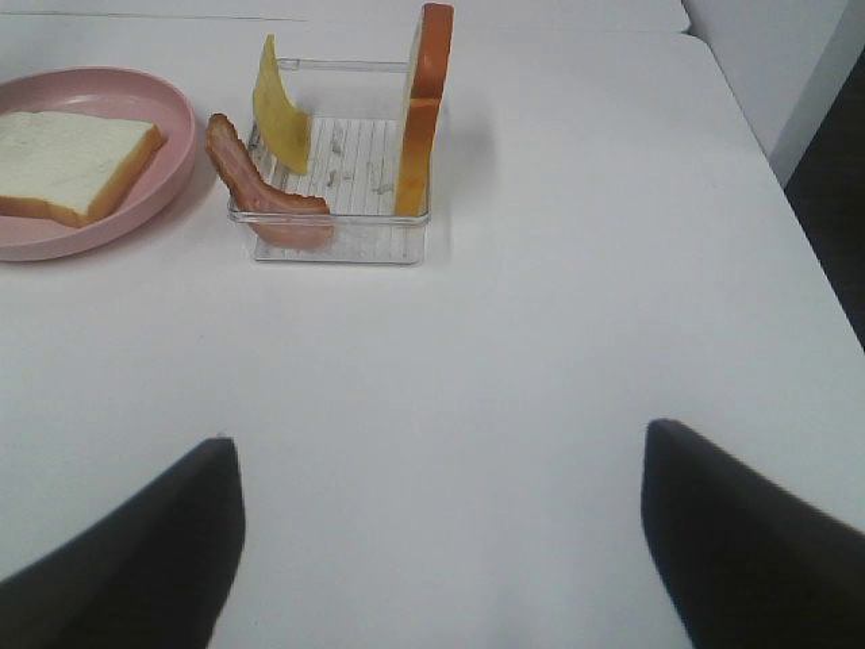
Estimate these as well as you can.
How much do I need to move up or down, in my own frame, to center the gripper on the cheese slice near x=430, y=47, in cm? up by 6.8 centimetres
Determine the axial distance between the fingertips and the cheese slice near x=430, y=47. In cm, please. 34.7 centimetres
